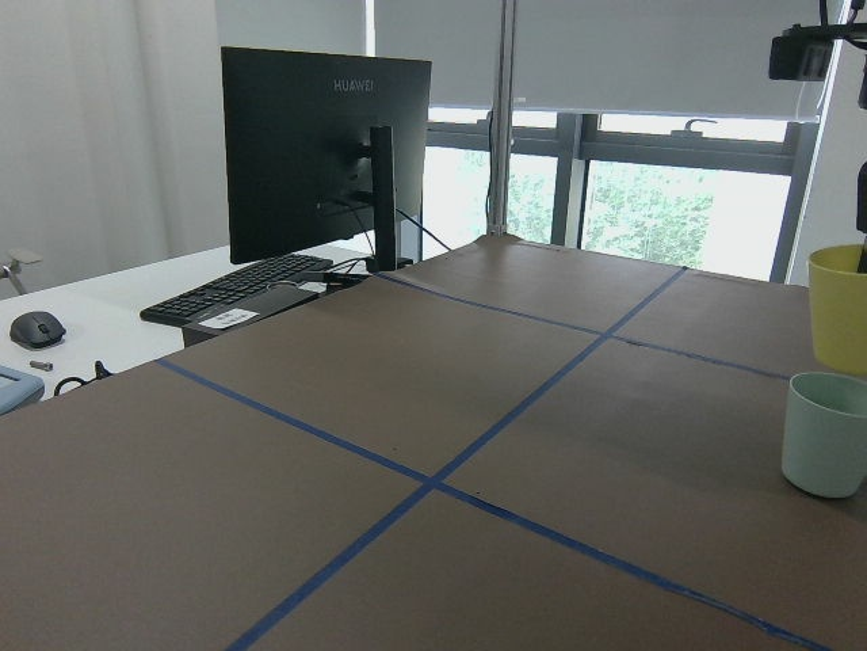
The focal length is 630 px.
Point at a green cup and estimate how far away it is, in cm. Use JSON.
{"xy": [827, 423], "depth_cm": 48.3}
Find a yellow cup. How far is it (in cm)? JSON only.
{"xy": [837, 288], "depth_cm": 44.7}
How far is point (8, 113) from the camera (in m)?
2.185
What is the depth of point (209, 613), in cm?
39.6
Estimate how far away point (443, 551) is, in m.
0.452
